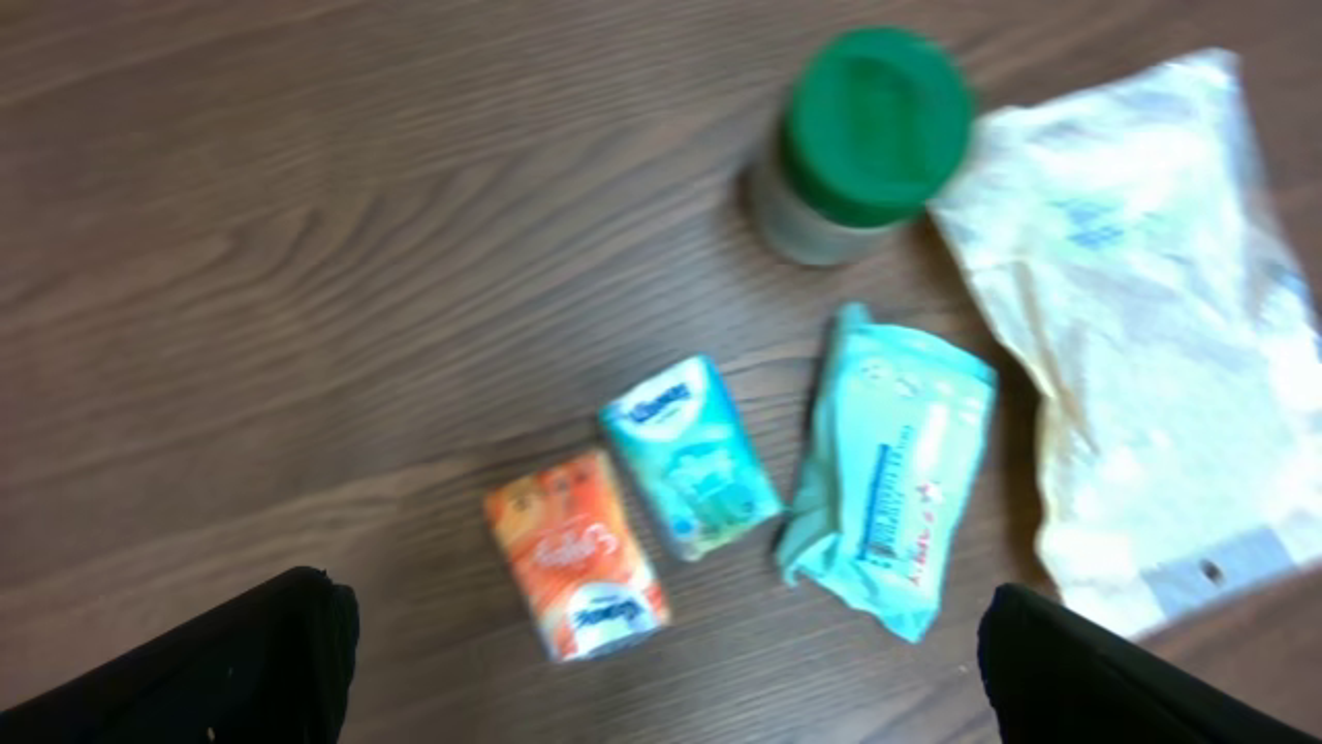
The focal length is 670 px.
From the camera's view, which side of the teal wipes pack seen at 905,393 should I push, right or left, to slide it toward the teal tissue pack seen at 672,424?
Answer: right
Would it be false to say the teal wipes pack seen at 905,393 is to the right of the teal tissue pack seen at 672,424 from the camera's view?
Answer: no
